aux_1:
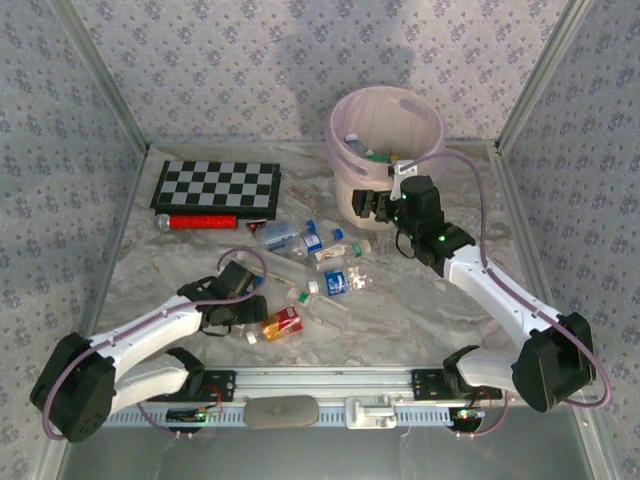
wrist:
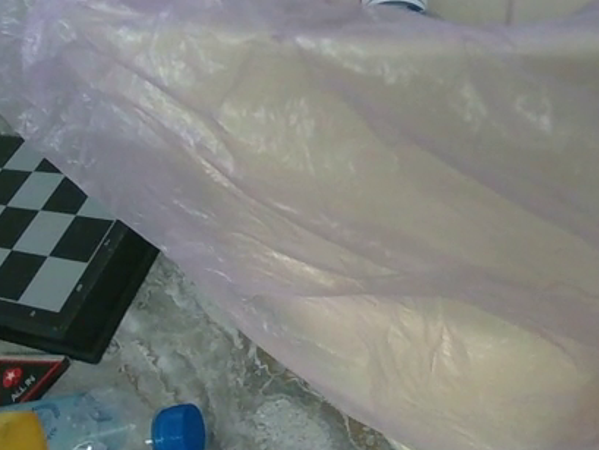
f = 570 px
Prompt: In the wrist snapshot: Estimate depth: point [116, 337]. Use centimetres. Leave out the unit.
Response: 42.5

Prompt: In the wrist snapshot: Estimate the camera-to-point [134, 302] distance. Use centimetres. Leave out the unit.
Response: 44.1

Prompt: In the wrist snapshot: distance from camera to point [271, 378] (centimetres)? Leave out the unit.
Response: 37.0

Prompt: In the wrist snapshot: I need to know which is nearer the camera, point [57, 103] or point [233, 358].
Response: point [57, 103]

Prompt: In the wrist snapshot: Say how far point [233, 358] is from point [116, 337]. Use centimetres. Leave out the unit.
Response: 9.9

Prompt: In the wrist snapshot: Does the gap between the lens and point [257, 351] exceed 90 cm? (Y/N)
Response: N.

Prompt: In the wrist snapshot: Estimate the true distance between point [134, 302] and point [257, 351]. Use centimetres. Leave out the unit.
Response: 11.5

